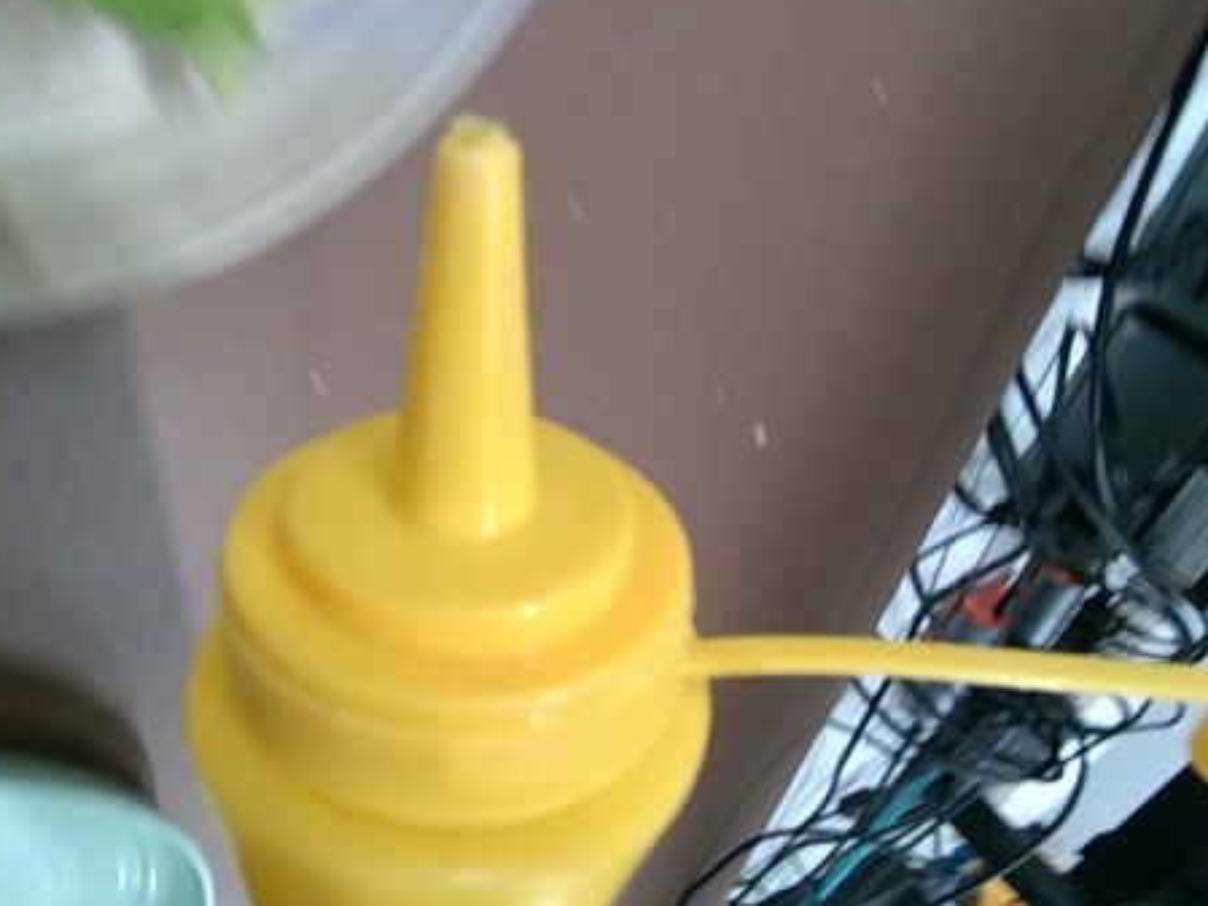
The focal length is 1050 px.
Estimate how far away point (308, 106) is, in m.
0.18
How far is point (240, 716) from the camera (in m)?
0.09
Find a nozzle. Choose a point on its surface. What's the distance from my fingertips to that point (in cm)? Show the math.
Where the fingertips would meet: at (462, 885), depth ~ 16.4 cm
Nozzle: at (472, 315), depth ~ 8.2 cm
Forward = object depth - fingertip depth = 8.2 - 16.4 = -8.2 cm
Right of the fingertips ~ 0.6 cm
Down from the fingertips ~ -7.5 cm
Total distance = sqrt(forward**2 + right**2 + down**2) = sqrt((-8.2)**2 + 0.6**2 + (-7.5)**2) = 11.1 cm
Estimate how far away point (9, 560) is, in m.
0.23
